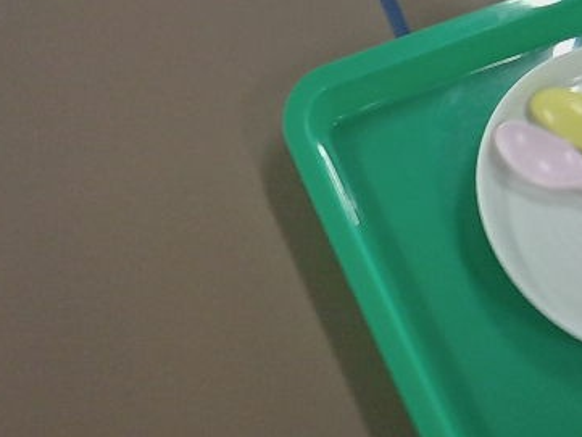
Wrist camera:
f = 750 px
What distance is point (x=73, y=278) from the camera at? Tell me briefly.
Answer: Looking through the camera, point (x=73, y=278) is about 40.8 centimeters away.
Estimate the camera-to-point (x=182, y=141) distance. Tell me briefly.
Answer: Point (x=182, y=141) has a depth from the camera of 43.0 centimeters.
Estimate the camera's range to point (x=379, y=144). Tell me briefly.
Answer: Relative to the camera, point (x=379, y=144) sits at a depth of 42.7 centimeters.
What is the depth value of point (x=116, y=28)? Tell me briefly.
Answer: Point (x=116, y=28) is at a depth of 45.1 centimeters.
